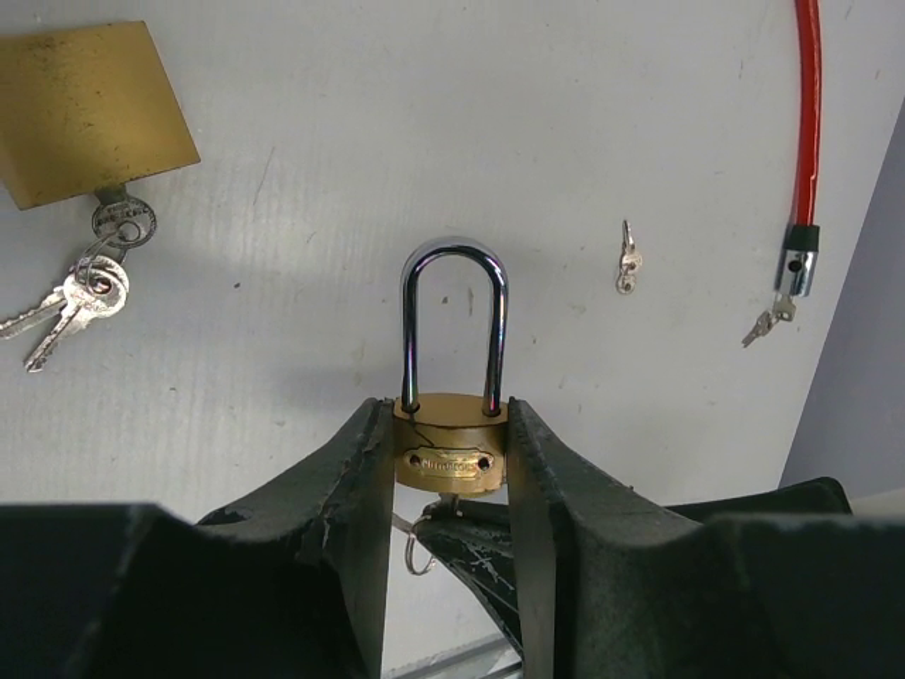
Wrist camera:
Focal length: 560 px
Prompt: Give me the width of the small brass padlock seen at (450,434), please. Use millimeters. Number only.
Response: 24

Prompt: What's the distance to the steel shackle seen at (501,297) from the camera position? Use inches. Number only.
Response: 5.3

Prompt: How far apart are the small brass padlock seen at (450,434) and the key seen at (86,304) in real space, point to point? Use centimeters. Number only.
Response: 14.4

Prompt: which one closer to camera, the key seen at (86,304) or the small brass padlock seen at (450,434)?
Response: small brass padlock

